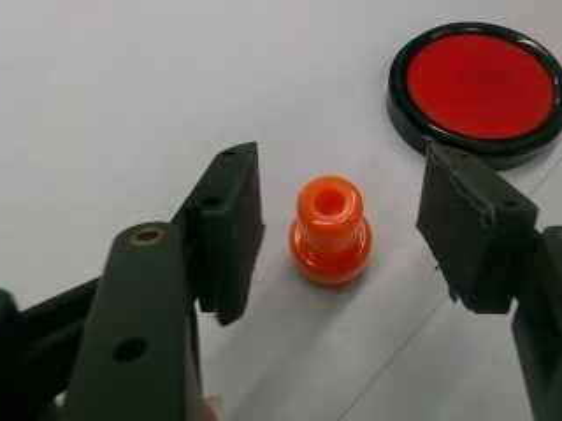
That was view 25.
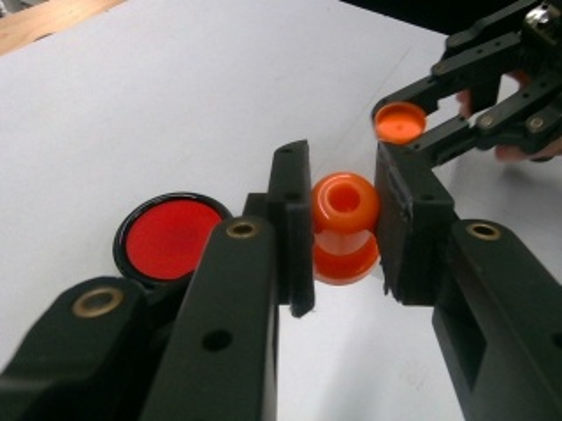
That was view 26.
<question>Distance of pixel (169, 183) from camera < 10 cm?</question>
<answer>no</answer>
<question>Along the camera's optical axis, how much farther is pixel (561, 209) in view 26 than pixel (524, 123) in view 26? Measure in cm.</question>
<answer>9.0 cm</answer>
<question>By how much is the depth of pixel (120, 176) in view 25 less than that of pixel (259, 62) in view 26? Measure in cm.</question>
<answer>21.6 cm</answer>
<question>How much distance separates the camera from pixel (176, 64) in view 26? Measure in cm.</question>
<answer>36.0 cm</answer>
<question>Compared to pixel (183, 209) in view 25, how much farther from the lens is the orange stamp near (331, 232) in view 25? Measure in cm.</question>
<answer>2.2 cm</answer>
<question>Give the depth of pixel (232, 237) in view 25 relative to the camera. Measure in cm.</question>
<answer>7.6 cm</answer>
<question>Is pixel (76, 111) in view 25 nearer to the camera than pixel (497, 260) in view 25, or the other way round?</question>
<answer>pixel (497, 260) in view 25</answer>
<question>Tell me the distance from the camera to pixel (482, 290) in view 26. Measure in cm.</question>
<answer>6.0 cm</answer>
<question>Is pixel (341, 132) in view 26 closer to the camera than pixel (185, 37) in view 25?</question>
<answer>no</answer>
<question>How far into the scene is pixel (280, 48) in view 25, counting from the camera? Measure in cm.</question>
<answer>17.8 cm</answer>
